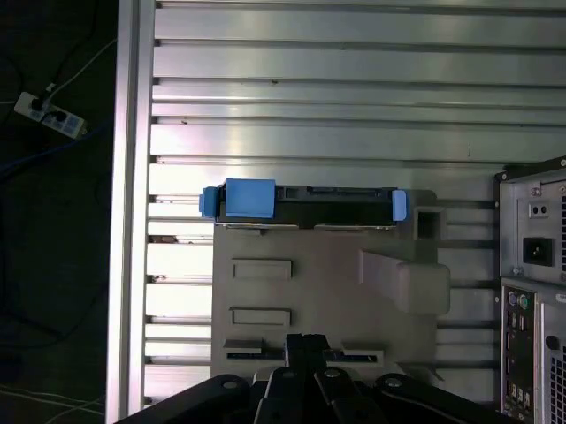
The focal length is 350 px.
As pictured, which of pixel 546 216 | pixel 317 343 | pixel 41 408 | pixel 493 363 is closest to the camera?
pixel 317 343

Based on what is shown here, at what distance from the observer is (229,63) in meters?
0.355

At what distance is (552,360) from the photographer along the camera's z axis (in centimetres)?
28.1

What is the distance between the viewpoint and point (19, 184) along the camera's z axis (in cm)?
115.7

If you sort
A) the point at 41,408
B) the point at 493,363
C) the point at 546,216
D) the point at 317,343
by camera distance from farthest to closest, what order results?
the point at 41,408
the point at 493,363
the point at 546,216
the point at 317,343

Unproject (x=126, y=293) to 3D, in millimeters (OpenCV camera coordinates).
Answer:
(-154, 78, 348)

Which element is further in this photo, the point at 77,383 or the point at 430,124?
the point at 77,383

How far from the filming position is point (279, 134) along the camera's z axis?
353mm

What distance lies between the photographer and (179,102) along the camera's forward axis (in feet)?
1.165

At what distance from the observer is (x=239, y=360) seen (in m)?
0.313

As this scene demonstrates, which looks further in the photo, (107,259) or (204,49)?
(107,259)

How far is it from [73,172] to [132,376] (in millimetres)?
1033

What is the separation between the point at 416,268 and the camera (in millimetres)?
202

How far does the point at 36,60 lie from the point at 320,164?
1.298 metres

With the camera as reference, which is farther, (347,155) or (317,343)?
(347,155)

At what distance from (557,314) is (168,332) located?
340 millimetres

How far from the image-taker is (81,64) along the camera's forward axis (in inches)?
46.75

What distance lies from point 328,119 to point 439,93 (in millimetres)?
116

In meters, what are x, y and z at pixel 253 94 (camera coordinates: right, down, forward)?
(-0.028, -0.122, 0.354)

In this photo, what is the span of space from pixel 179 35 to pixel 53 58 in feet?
3.695

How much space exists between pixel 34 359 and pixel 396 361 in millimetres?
1272

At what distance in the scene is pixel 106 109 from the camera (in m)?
1.182

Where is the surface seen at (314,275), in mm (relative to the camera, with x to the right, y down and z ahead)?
(32, 57, 337)
